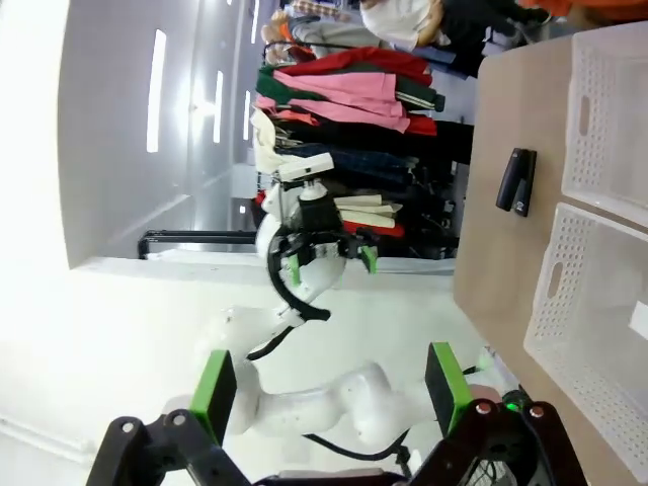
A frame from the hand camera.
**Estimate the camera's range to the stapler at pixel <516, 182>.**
1.9 ft

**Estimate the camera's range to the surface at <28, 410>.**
6.8 ft

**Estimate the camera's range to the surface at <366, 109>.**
5.2 ft

